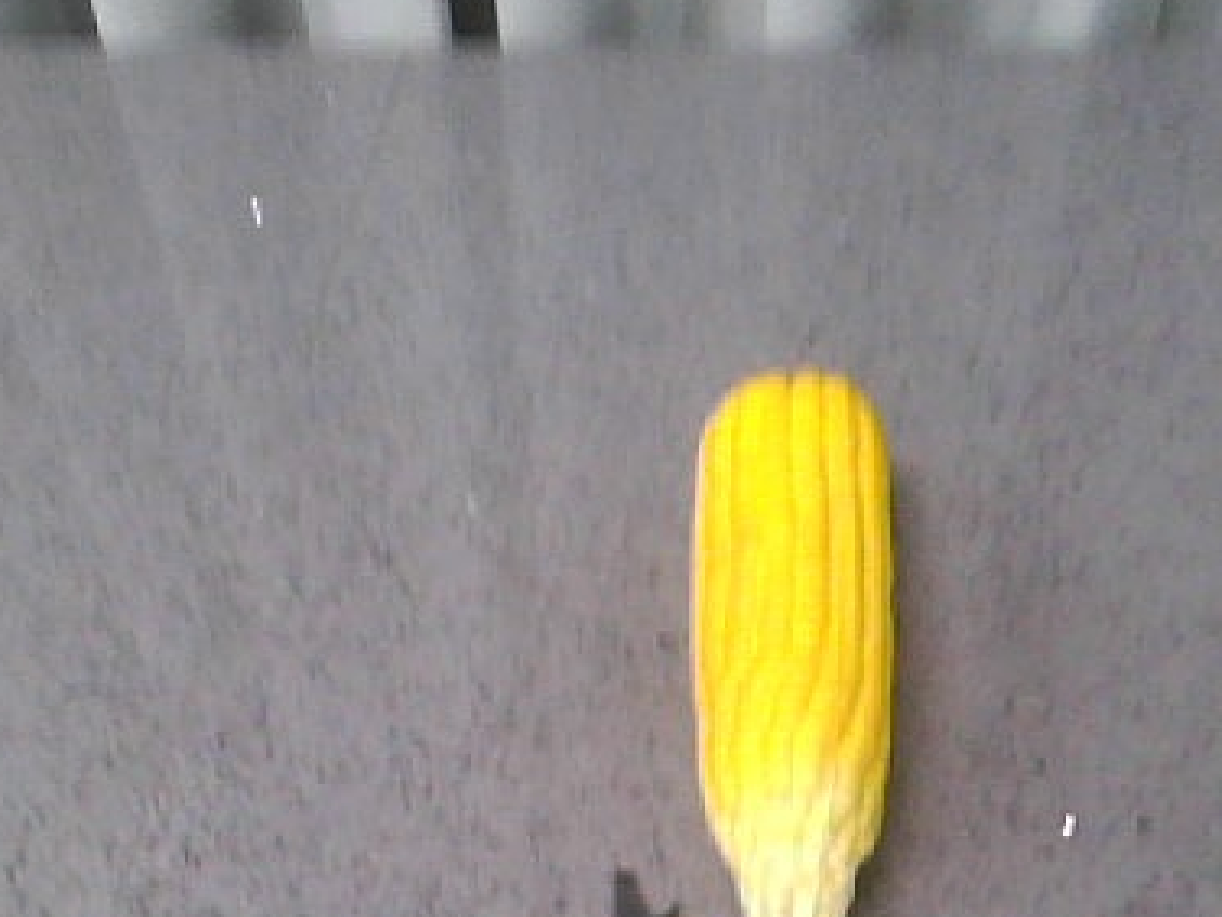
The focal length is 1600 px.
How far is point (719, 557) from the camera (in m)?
0.394
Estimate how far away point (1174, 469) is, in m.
0.474
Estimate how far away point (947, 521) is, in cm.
46.0
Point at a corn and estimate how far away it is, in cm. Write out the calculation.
Location: (791, 476)
Opposite edges: (697, 677), (888, 677)
Size in pixels = 888 - 697 = 191 px
True size ≈ 4.4 cm
Distance = focal length · true size / size in pixels = 1600 · 4.4 / 191 = 36.9 cm
